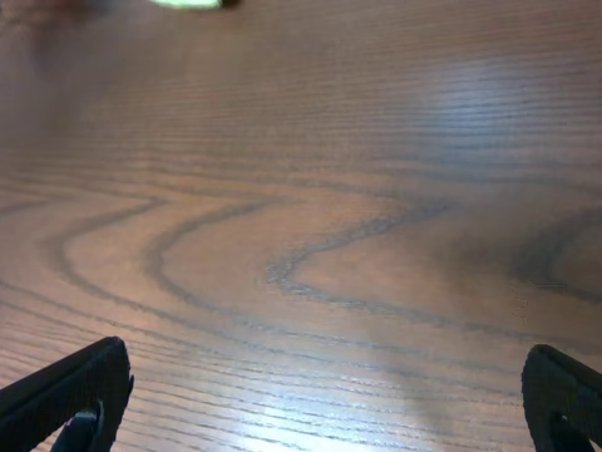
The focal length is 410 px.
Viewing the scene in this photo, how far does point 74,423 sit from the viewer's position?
8.6cm

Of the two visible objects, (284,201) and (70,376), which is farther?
(284,201)

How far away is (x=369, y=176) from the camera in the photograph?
240 millimetres

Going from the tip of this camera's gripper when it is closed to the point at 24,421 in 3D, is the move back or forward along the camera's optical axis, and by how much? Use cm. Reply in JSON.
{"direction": "back", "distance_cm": 2.8}

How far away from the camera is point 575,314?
18.4 centimetres

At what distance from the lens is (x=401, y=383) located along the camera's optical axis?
20.5cm

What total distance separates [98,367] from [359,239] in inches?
6.55

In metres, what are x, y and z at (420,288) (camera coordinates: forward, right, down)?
(0.213, 0.064, 0.033)

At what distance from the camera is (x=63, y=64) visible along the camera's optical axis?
1.232ft

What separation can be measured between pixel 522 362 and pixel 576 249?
0.061m

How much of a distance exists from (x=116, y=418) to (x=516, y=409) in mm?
173

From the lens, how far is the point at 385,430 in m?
0.202

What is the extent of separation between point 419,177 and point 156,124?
0.666ft

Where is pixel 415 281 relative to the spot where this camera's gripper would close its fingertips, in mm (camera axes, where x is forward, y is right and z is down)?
(120, 57, -5)

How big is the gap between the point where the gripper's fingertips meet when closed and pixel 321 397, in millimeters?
136

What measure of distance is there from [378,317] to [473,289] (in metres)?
0.051

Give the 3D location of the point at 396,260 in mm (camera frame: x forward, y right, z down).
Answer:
(222, 53, 19)

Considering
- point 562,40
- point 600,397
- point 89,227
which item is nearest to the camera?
point 600,397

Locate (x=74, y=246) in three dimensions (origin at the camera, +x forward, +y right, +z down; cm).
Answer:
(31.2, -16.9, 1.5)

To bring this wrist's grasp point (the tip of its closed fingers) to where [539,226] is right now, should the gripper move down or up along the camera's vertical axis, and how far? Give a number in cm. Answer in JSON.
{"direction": "up", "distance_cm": 3.4}

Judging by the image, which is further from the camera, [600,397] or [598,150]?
[598,150]

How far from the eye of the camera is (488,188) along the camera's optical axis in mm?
213

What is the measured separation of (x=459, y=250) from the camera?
21.1 cm

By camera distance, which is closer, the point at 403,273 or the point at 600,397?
the point at 600,397

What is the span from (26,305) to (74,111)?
16.2 centimetres

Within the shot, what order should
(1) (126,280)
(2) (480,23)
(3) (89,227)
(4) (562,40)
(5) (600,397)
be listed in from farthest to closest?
(3) (89,227) > (1) (126,280) > (2) (480,23) > (4) (562,40) > (5) (600,397)

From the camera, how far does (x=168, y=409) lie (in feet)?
0.818
